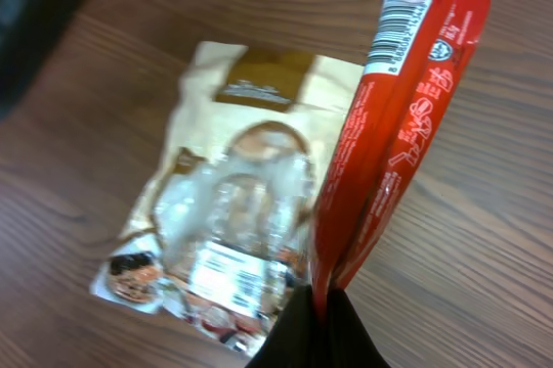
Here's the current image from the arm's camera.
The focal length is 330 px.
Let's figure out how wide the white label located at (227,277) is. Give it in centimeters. 4.8 centimeters
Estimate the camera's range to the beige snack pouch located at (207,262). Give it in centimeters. 22.4 centimeters
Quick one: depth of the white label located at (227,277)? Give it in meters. 0.223 meters
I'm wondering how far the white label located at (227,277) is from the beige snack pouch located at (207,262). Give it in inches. 0.7 inches
